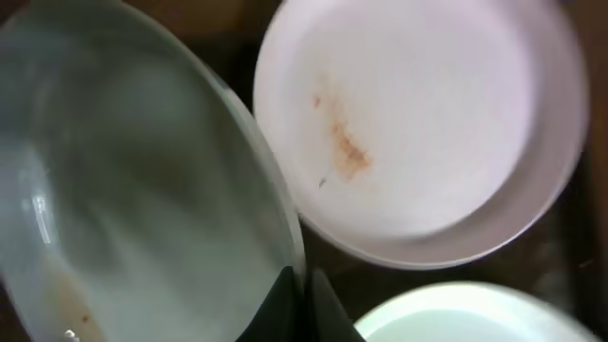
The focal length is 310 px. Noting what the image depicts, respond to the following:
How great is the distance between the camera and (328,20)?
0.190 m

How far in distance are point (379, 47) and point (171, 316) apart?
0.193 metres

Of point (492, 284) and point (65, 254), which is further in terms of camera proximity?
point (492, 284)

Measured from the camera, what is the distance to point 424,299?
0.574ft

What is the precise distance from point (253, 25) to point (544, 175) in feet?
0.683

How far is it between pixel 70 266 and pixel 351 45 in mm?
202

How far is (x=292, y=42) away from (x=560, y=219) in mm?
201

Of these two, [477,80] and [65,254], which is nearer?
[65,254]

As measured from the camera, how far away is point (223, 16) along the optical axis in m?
0.215

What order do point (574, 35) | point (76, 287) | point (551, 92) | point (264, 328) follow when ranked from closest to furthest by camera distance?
point (264, 328) < point (76, 287) < point (551, 92) < point (574, 35)

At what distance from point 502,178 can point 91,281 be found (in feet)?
0.782

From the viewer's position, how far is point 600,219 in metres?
0.194

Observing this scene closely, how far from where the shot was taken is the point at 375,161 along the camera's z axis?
0.627ft

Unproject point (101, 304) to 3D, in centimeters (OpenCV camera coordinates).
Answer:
(-10.1, 6.8, 15.4)

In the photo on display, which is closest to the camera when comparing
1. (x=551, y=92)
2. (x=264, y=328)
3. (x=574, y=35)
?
(x=264, y=328)

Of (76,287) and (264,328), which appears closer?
(264,328)

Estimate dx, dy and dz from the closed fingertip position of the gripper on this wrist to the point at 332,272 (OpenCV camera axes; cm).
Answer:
(1.9, 2.6, 9.0)

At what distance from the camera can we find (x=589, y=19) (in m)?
0.221

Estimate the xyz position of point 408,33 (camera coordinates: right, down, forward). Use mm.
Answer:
(69, -88, 199)

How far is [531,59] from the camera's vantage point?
0.186 meters

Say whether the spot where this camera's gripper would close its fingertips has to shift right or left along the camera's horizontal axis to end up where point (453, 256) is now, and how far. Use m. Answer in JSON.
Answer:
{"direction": "right", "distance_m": 0.086}

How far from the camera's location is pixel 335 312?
6.6 cm

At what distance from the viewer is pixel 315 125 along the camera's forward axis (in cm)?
19.0

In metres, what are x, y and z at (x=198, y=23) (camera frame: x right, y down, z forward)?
(-0.072, -0.102, 0.213)

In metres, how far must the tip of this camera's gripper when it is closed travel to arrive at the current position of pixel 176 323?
0.084

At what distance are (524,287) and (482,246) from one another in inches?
1.72

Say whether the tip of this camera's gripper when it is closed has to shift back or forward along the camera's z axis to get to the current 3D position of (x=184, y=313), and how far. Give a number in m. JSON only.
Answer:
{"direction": "forward", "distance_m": 0.047}
